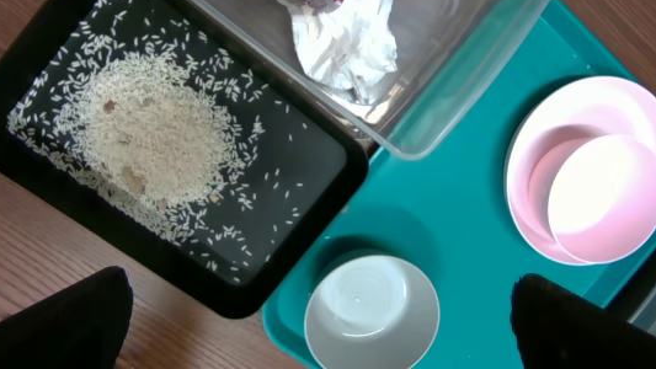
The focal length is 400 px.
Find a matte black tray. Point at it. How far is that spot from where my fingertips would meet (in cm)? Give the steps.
Where the fingertips would meet: pixel (320, 290), depth ≈ 9.5 cm
Matte black tray: pixel (320, 153), depth ≈ 36.5 cm
Ahead = object depth − fingertip depth = 36.5 − 9.5 = 27.0 cm
Right of the fingertips ≈ -0.2 cm
Down from the fingertips ≈ -3.0 cm
Straight-line distance = √(ahead² + right² + down²) = √(27.0² + (-0.2)² + (-3.0)²) = 27.2 cm
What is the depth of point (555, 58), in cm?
38.2
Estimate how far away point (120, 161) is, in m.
0.340
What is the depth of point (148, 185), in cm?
34.7
